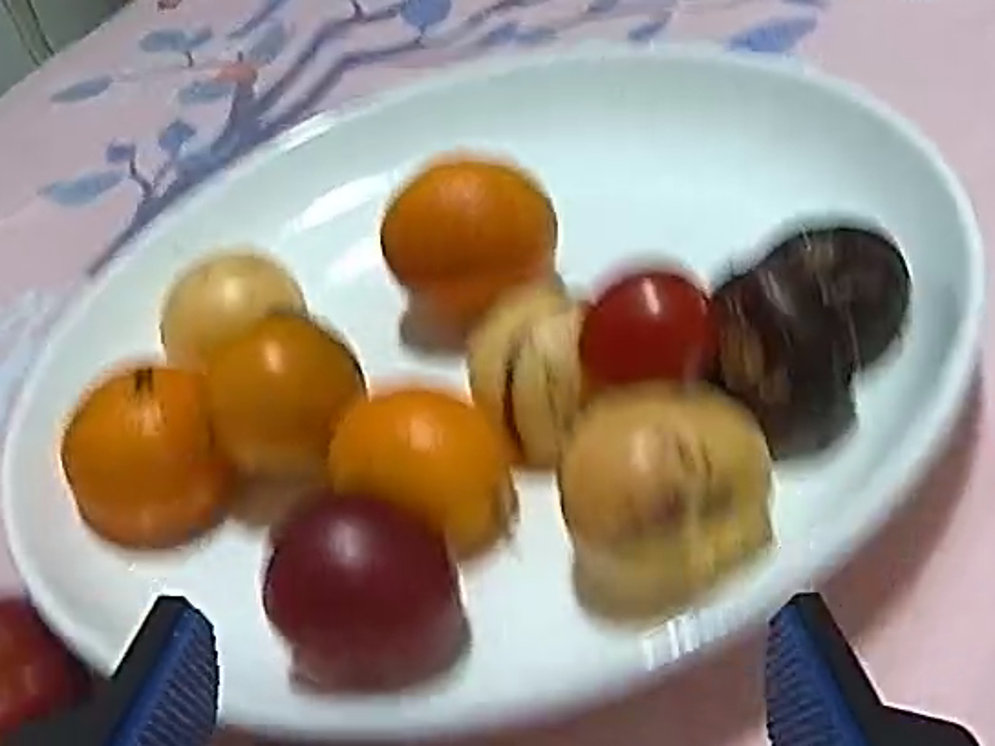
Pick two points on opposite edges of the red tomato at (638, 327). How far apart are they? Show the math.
Physical span ≈ 2.7 cm
Edge pixels: (581, 331), (710, 323)
Span in the image = √((710 − 581)² + (331 − 323)²) = 129 px
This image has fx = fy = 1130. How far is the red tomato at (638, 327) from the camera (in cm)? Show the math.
Depth = focal length × physical span ÷ span in the image = 1130 × 2.7 ÷ 129 = 23.7 cm
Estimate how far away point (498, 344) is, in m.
0.257
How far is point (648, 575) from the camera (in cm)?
20.7
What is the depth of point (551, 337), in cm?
25.3
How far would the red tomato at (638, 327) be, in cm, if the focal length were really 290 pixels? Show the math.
Depth = focal length × physical span ÷ span in the image = 290 × 2.7 ÷ 129 = 6.1 cm
